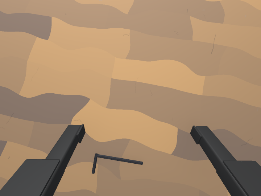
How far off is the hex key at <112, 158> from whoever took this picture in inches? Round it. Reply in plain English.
The hex key at <112, 158> appears at a camera distance of 5 inches.
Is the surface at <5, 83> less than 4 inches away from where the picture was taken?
no
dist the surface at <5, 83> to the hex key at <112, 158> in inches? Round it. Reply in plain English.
In the real scene, the surface at <5, 83> and the hex key at <112, 158> are separated by 6 inches, point to point.
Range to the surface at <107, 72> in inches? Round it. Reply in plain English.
The depth of the surface at <107, 72> is 5 inches.
